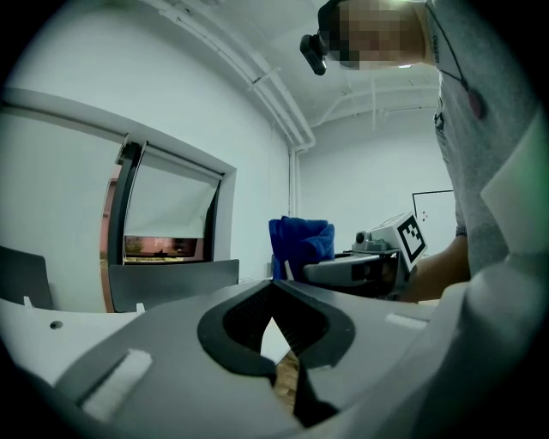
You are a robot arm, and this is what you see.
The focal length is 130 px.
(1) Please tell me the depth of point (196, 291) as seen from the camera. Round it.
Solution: The distance between the lens and point (196, 291) is 0.6 meters.
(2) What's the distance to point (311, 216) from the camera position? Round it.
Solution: Looking through the camera, point (311, 216) is about 2.0 meters away.
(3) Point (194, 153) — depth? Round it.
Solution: From where the picture was taken, point (194, 153) is about 0.8 meters away.
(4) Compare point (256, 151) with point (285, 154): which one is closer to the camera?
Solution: Depth-wise, of point (256, 151) and point (285, 154), the nearer is point (256, 151).
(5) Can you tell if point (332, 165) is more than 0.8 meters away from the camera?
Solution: yes
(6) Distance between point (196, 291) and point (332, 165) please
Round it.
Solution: The segment joining point (196, 291) and point (332, 165) has a length of 2.3 meters.
